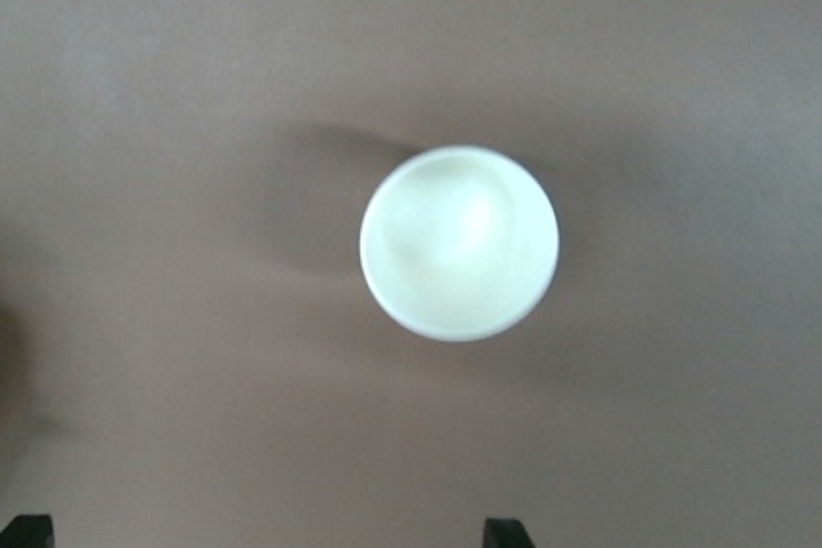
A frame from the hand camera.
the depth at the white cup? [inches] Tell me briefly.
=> Maybe 11.9 inches.
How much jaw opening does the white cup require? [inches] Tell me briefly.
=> That'd be about 3.0 inches.
